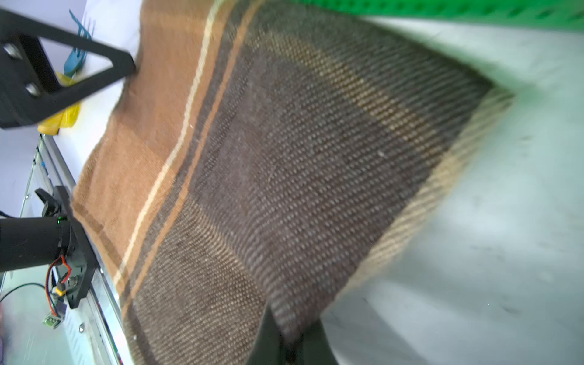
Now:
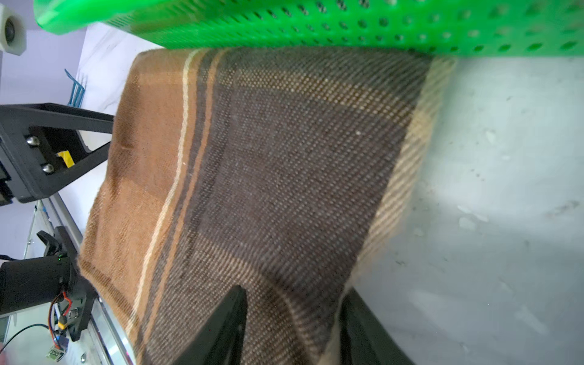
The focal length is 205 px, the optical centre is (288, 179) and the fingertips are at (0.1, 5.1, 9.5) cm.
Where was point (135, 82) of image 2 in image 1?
[147, 20]
